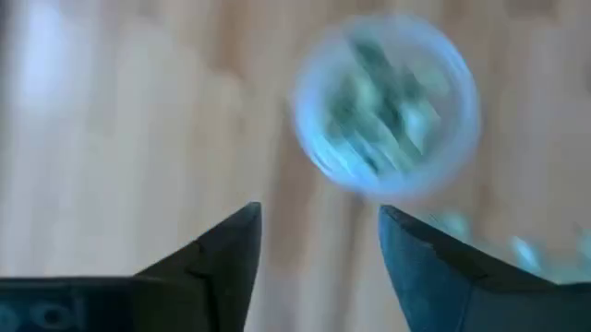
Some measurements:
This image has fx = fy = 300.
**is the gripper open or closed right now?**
it's open

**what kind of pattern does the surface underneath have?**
wood grain in brown and tan

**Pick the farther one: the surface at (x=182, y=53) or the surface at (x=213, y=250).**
The surface at (x=182, y=53).

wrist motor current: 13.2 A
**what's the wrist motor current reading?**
13.2 A

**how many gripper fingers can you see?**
there are two gripper fingers in view.

